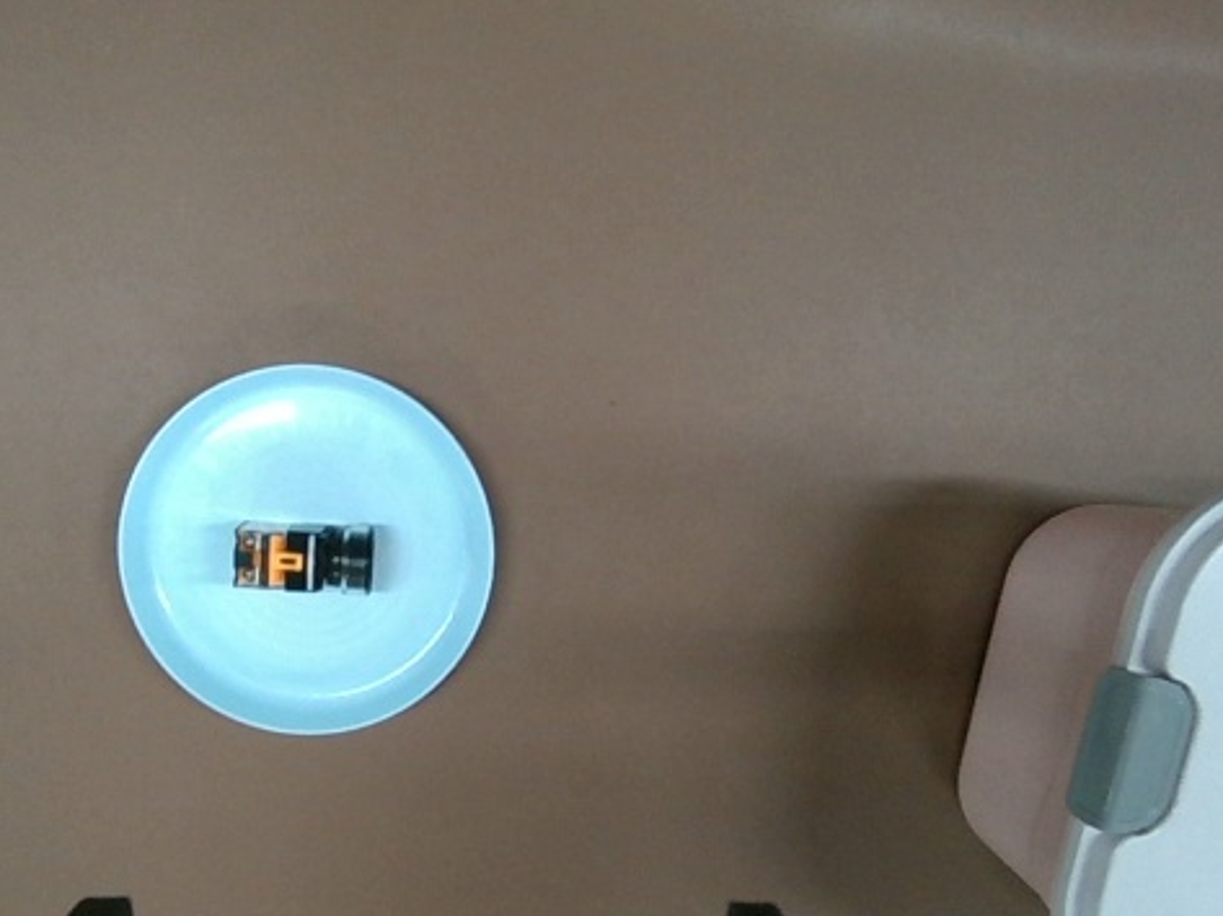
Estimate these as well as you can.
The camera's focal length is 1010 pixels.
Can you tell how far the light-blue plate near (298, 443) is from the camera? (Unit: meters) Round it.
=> About 0.50m.
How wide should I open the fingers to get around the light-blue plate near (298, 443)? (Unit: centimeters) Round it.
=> Around 18cm, I'd say.
